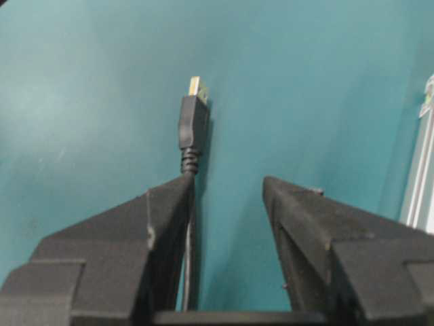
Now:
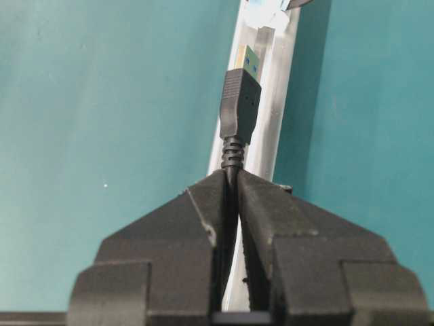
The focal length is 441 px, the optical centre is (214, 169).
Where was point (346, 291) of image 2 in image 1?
on the gripper
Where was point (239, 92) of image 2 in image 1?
moved
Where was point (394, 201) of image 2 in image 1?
out of view
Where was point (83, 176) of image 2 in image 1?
out of view
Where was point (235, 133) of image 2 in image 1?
moved
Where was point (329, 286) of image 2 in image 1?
on the gripper
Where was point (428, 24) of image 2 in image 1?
out of view
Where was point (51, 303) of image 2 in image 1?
out of view
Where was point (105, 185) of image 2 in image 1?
out of view
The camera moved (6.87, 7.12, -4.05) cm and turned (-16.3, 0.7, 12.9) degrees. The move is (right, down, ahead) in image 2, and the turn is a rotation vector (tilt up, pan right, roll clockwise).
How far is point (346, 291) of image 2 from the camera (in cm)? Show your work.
In image 1: it moves with the camera, so can't triangulate
Estimated depth ≈ 6.6 cm
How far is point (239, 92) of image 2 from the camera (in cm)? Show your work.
In image 1: it moved, so can't triangulate
Estimated depth ≈ 15.8 cm
